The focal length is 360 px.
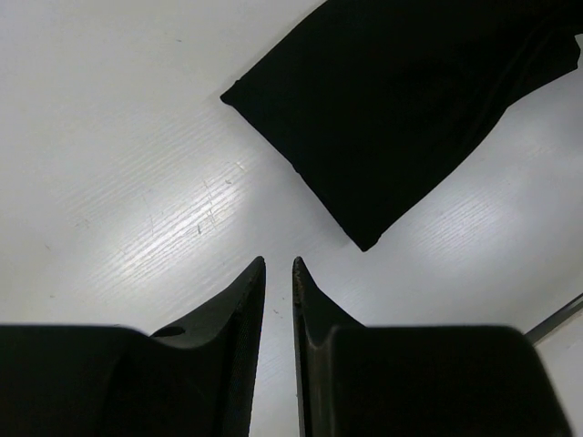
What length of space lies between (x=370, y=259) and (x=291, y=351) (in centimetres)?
11.3

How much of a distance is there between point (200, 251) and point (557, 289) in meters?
0.352

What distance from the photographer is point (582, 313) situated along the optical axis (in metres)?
0.355

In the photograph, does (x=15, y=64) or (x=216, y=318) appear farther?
(x=15, y=64)

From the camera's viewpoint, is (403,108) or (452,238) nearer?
(403,108)

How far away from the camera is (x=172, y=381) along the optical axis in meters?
0.046

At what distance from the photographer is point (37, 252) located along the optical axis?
30.5 centimetres

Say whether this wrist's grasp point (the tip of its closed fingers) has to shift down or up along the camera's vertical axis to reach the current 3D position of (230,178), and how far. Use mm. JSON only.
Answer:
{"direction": "up", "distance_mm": 54}

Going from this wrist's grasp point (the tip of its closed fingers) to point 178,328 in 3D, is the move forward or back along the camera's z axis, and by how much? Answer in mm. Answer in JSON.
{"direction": "back", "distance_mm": 72}

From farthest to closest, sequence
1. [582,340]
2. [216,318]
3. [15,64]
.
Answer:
[582,340] → [15,64] → [216,318]

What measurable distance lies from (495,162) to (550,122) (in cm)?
6.7

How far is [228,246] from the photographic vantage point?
31.9 centimetres

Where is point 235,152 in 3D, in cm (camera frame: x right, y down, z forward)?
(-4.9, -6.0, 31.2)

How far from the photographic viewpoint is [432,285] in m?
0.341

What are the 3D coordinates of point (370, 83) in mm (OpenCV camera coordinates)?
(69, -121, 312)

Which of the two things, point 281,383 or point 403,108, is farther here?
point 281,383

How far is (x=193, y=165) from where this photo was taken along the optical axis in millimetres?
310

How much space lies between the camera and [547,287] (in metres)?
0.354

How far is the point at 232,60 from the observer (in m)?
0.304

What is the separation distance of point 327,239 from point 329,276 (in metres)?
0.034

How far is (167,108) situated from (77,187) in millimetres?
101

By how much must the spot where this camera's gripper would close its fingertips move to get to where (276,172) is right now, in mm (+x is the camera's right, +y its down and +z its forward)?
(-7, -60, 168)

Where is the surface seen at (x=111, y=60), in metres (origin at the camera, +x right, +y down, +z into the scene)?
(-0.150, -0.135, 0.295)

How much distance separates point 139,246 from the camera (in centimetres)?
31.2

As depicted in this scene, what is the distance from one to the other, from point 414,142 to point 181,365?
314 millimetres

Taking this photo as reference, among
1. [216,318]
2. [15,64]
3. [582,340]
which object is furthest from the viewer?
[582,340]

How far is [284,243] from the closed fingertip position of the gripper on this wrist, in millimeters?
174
